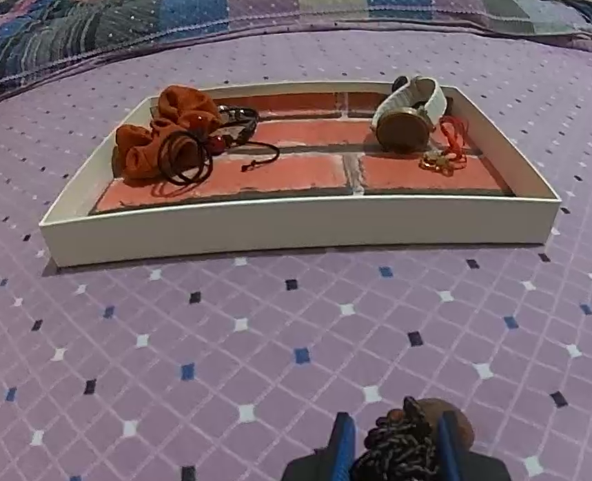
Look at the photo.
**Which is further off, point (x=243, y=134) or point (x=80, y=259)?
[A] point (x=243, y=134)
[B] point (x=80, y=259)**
A

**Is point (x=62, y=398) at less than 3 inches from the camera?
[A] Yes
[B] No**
B

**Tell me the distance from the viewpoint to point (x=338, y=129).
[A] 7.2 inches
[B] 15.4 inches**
B

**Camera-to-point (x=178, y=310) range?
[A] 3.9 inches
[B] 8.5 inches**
B

